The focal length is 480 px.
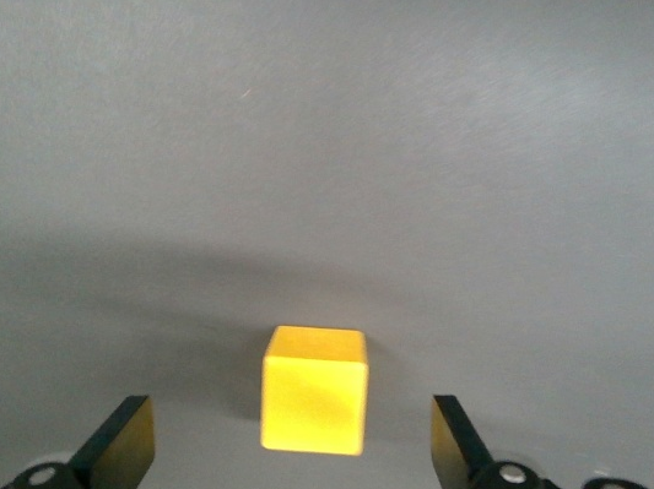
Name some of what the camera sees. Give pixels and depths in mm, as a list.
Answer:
- block (313,407): 237 mm

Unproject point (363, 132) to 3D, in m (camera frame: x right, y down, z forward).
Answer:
(0.020, -0.062, 0.265)

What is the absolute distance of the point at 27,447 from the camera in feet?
0.964

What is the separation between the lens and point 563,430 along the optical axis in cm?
29.0

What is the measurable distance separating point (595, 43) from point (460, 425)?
0.757 ft

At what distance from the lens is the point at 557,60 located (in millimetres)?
259

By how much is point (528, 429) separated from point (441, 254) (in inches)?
4.81

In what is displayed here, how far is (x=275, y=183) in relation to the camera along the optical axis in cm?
26.9

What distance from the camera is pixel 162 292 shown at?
0.279 metres

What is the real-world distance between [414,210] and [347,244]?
0.139ft

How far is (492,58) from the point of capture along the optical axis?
25.9 centimetres

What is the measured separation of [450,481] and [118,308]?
0.222 meters

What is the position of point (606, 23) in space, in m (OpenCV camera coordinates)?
(0.150, -0.118, 0.256)

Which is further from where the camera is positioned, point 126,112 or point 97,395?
point 97,395

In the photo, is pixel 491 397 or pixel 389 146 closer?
pixel 389 146

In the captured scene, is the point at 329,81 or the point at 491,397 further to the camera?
the point at 491,397

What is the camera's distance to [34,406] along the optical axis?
11.41 inches

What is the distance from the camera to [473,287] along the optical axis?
0.277m
